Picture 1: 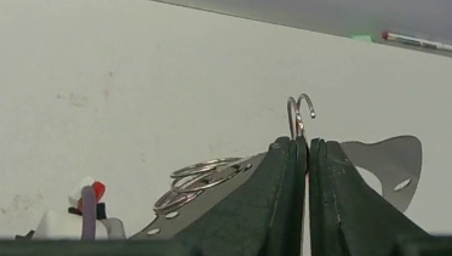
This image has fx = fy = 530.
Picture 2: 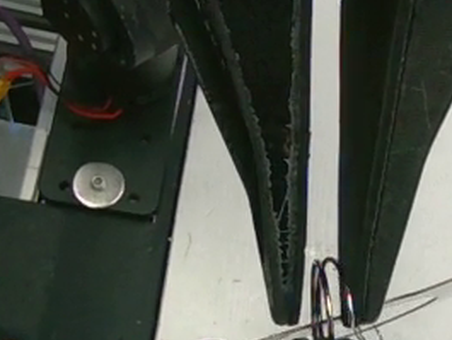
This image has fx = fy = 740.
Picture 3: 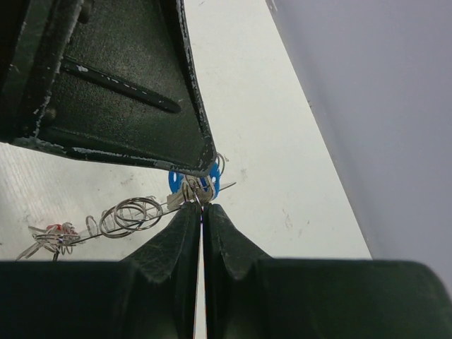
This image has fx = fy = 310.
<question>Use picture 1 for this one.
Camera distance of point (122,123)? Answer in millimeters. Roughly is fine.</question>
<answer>662 mm</answer>
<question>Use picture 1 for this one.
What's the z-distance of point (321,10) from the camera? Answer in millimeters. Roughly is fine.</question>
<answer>815 mm</answer>
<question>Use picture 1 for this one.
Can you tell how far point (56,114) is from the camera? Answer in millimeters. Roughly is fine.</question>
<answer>663 mm</answer>
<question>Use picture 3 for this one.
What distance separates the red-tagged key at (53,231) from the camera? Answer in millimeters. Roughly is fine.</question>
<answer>292 mm</answer>
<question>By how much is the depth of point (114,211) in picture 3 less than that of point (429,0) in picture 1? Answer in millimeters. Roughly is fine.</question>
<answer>425 mm</answer>
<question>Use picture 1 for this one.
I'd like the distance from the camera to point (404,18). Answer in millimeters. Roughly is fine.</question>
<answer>796 mm</answer>
